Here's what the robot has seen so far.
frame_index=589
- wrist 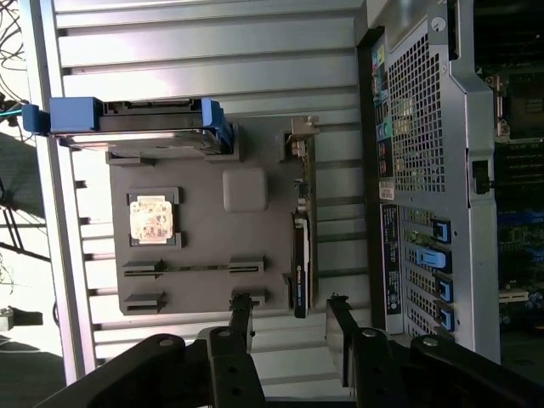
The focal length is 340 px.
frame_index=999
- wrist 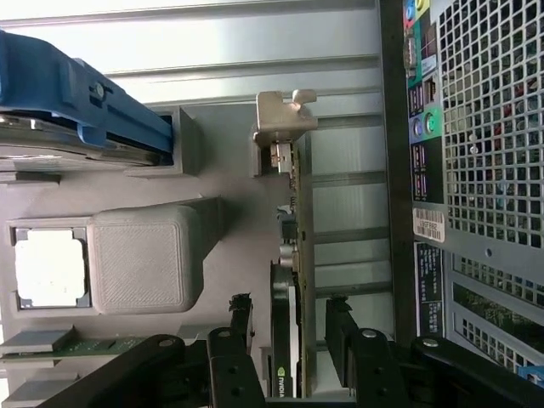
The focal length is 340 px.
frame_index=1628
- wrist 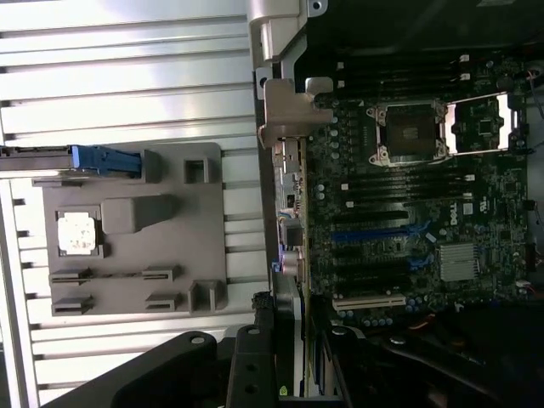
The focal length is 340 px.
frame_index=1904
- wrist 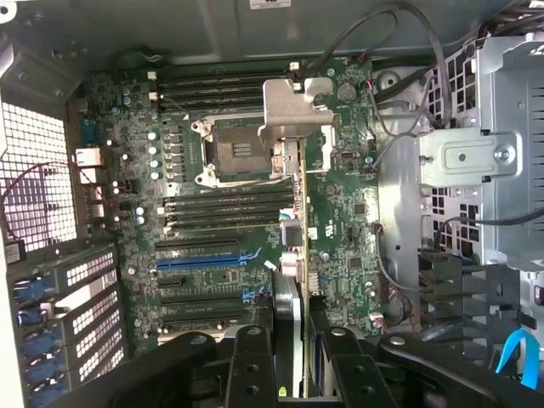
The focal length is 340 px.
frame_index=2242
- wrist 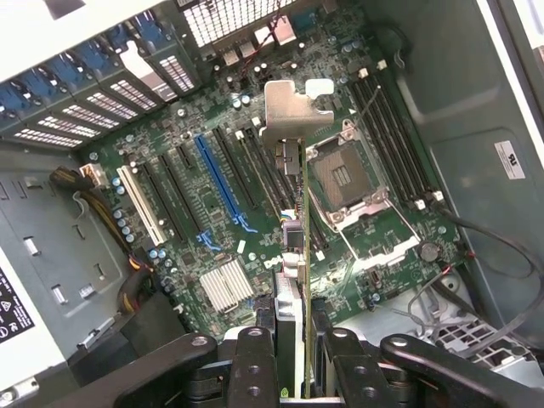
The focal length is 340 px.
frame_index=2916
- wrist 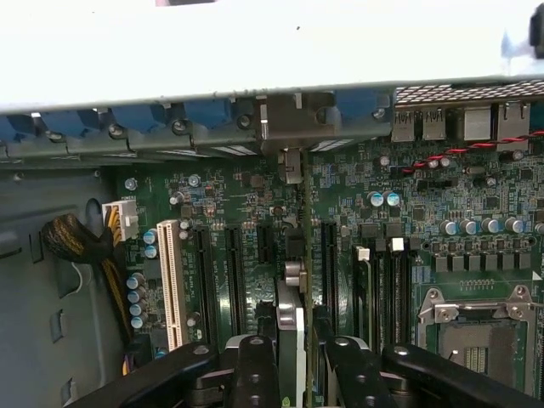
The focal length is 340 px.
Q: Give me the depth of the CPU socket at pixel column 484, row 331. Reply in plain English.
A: Around 21.7 cm.
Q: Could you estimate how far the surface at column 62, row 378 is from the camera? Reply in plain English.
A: Maybe 16.9 cm.
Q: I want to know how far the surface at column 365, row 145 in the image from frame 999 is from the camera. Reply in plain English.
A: It's about 23.2 cm away.
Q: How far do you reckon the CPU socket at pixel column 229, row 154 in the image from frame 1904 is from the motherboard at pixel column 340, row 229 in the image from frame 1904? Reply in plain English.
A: Estimated: 14.3 cm.
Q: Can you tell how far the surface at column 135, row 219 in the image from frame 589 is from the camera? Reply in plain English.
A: Around 34.2 cm.
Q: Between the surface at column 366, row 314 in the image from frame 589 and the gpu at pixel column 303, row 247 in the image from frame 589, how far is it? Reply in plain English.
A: Somewhere around 14.5 cm.
